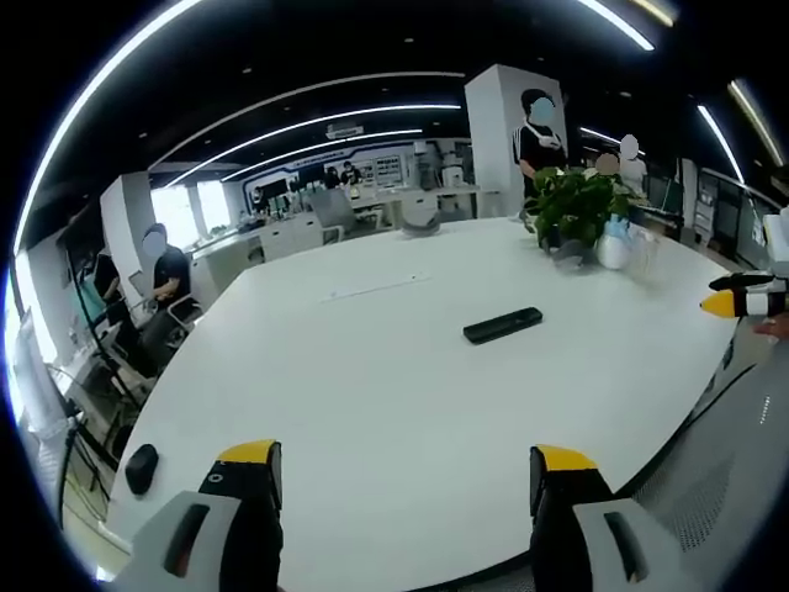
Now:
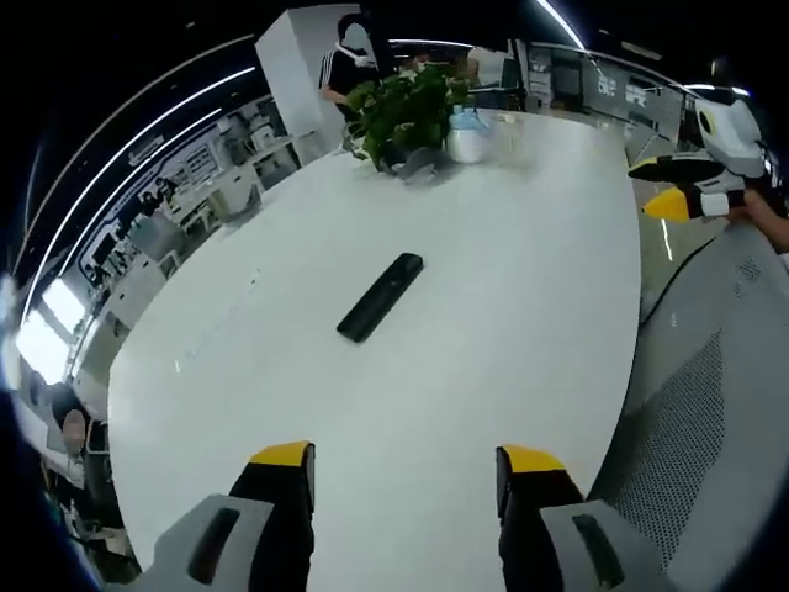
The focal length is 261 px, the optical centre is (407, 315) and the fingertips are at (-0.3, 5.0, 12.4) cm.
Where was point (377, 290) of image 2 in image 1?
[502, 320]
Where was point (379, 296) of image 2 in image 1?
[502, 324]
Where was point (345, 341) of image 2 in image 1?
[465, 340]
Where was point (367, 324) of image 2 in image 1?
[486, 336]
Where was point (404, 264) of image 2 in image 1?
[529, 314]
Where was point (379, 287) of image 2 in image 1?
[505, 319]
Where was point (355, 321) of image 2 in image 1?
[479, 330]
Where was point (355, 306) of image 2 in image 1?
[483, 322]
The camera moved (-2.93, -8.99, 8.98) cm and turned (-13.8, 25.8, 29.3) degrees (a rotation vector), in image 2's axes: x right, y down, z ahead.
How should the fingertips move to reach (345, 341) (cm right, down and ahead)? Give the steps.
Same point in image 1: (465, 340)
Lens distortion: small
Without the rotation = (465, 340) rotated by (13.8, -25.8, -29.3) degrees = (339, 277)
Parallax in y = 277 - 341 = -64 px
Pixels from centre = 277 - 315 = -38 px
Depth = (focal length * move down - pixels from centre * move ahead) / parallax = (261 * (-8.99) - (-38) * 8.98) / (-64) = (-2346.39 - (-341.24)) / (-64) = -2005.15 / (-64) = 31.3 cm
Right of the camera = (x - centre x) * depth / focal length = (345 - 407) * 31.3 / 261 = -7.4 cm
Down from the camera = (y - centre y) * depth / focal length = (341 - 315) * 31.3 / 261 = 3.1 cm
From the fingertips = (right, down, depth) - fingertips = (-7.4, 3.1, 31.3) - (-0.3, 5.0, 12.4) = (-7.1, -1.9, 18.9) cm
Would closing now pinch that exact spot? no
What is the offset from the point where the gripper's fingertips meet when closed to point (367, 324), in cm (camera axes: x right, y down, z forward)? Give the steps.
Same point in image 1: (486, 336)
Lens distortion: small
Without the rotation = (486, 336) rotated by (13.8, -25.8, -29.3) degrees = (355, 263)
Parallax in y = 263 - 324 = -61 px
Pixels from centre = 263 - 315 = -52 px
Depth = (focal length * move down - pixels from centre * move ahead) / parallax = (261 * (-8.99) - (-52) * 8.98) / (-61) = (-2346.39 - (-466.96)) / (-61) = -1879.43 / (-61) = 30.8 cm
Right of the camera = (x - centre x) * depth / focal length = (367 - 407) * 30.8 / 261 = -4.7 cm
Down from the camera = (y - centre y) * depth / focal length = (324 - 315) * 30.8 / 261 = 1.1 cm
From the fingertips = (right, down, depth) - fingertips = (-4.7, 1.1, 30.8) - (-0.3, 5.0, 12.4) = (-4.4, -3.9, 18.4) cm
Would closing now pinch that exact spot? no
